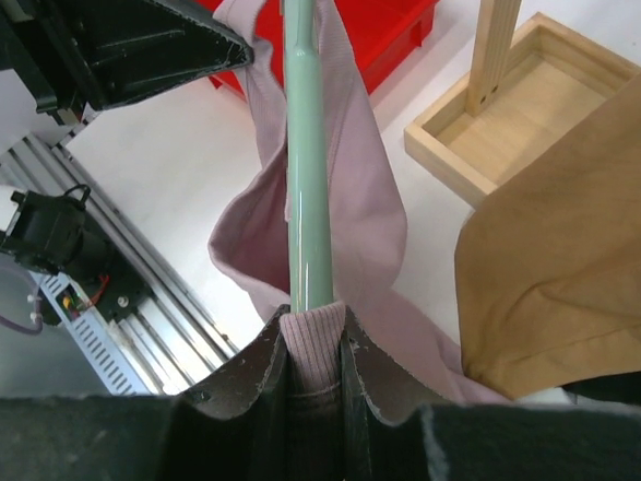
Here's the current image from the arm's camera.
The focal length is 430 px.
### Which is at a greater distance from the camera, point [452, 293] or point [56, 301]?
point [56, 301]

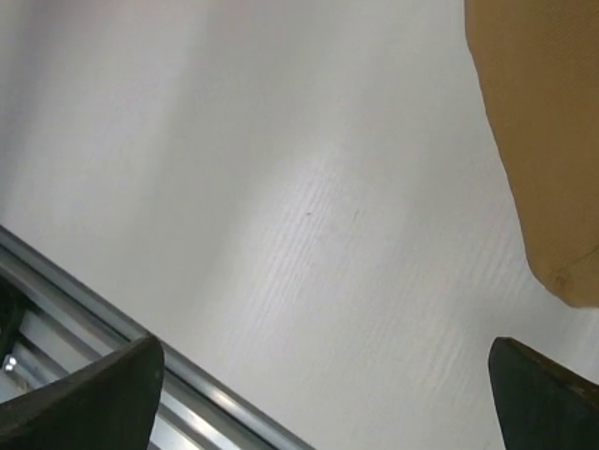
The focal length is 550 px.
### Which is at a greater distance from the camera, point [6, 438] or point [150, 69]?
point [150, 69]

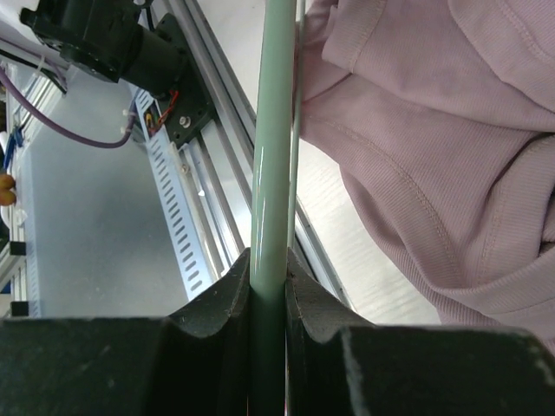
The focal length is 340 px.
### Which is at a greater distance from the camera, point [277, 329] or point [464, 183]?
point [464, 183]

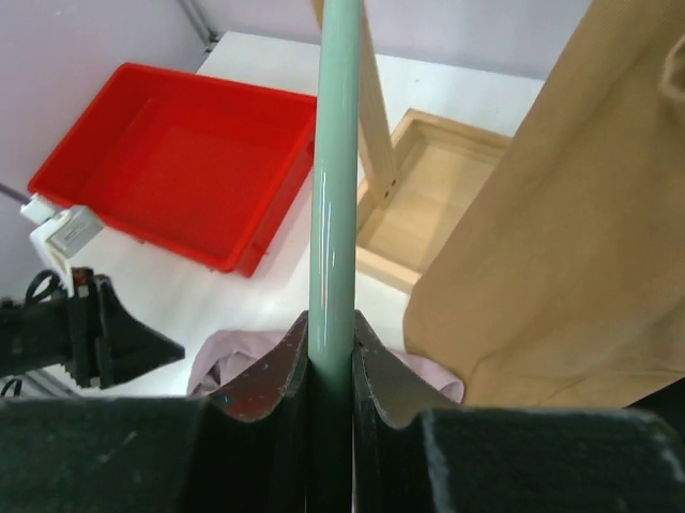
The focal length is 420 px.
### Which is at a greater distance from the camera, point [536, 20] or point [346, 21]?
point [536, 20]

